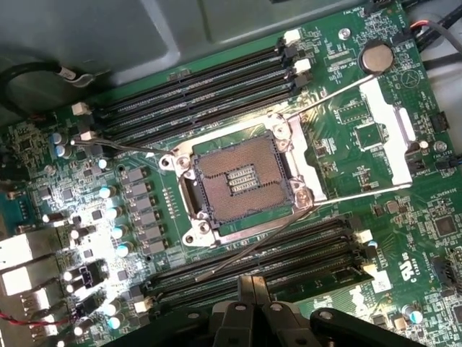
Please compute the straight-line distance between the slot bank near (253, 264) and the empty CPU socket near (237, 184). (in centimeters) 5.5 centimeters
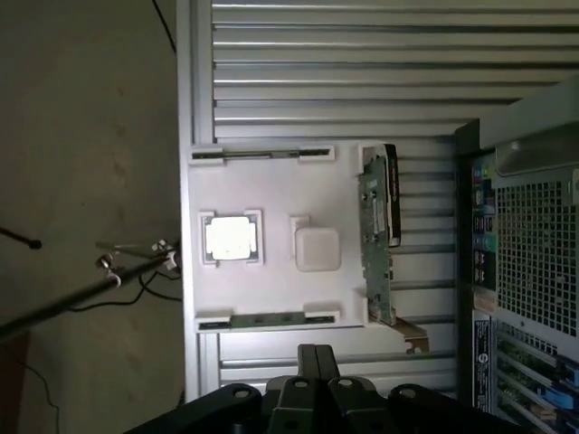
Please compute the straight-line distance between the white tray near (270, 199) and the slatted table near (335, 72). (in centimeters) 15.4 centimeters
